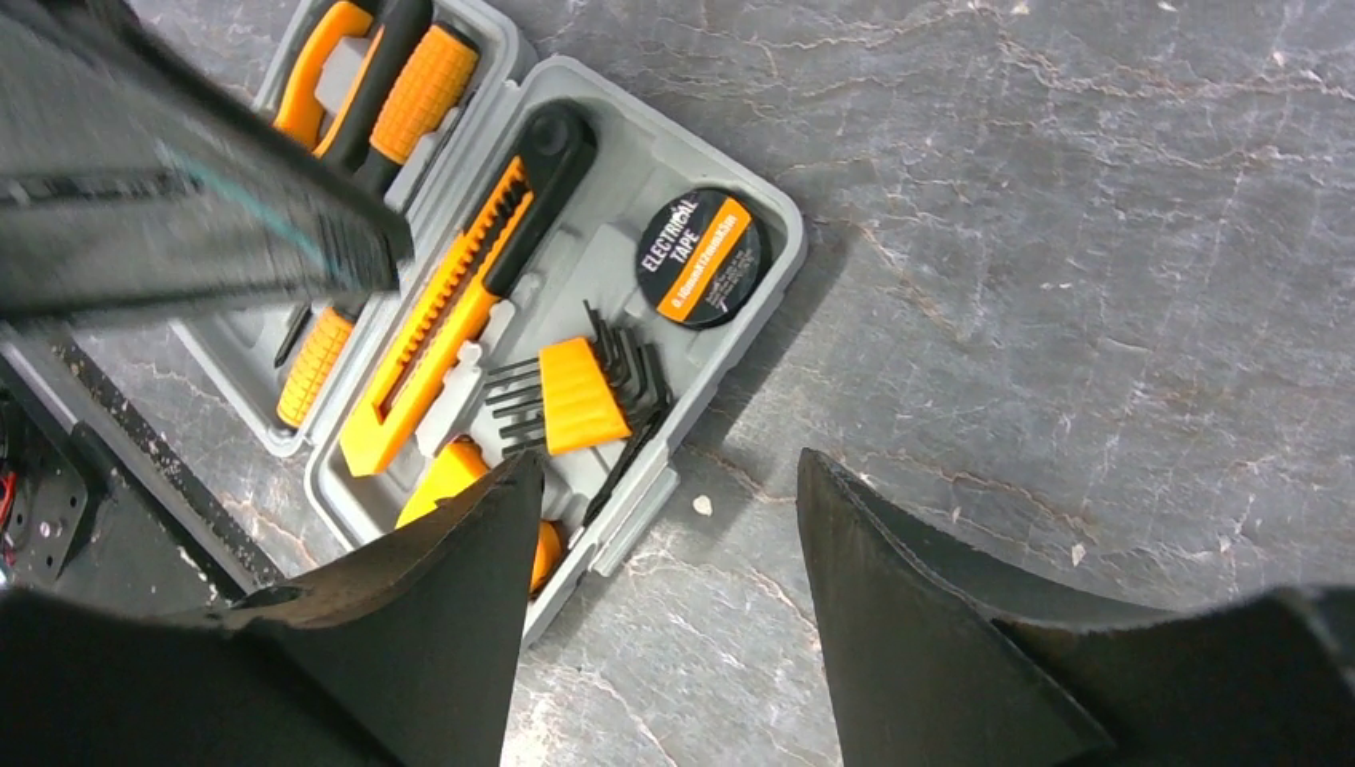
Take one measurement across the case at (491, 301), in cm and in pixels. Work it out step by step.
Real size ~ 20.2 cm
Edges: (340, 536), (626, 92)
Size in the image = sqrt((626 - 340)**2 + (536 - 92)**2) = 528 px
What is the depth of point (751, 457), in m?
0.227
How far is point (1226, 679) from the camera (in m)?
0.038
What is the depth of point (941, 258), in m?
0.205
